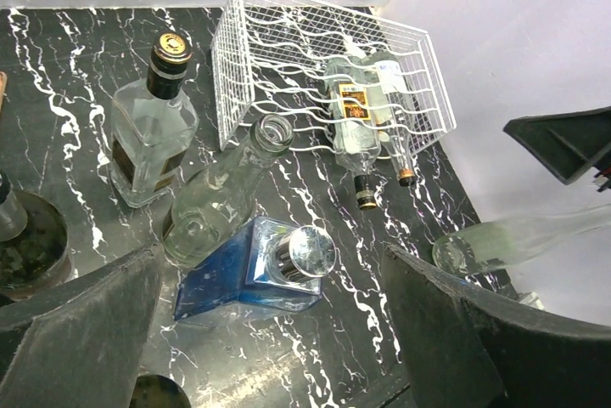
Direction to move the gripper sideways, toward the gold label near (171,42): left.
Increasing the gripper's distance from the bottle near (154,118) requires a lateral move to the right.
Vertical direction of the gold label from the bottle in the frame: up
